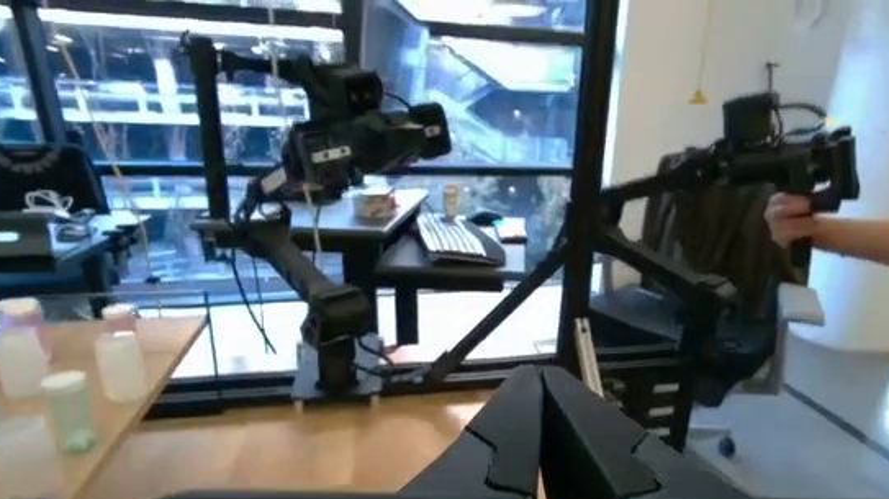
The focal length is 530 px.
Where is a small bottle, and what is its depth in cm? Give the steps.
Location: (66, 390)
Opposite edges: (61, 372), (79, 452)
Apparent span = sqrt((79 - 61)**2 + (452 - 372)**2) = 82 px
Actual span ~ 6.6 cm
Distance from the camera = focal length * actual span / apparent span = 530 * 6.6 / 82 = 42.7 cm
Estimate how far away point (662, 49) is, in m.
3.19
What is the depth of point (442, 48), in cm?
340.5
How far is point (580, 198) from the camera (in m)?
0.76
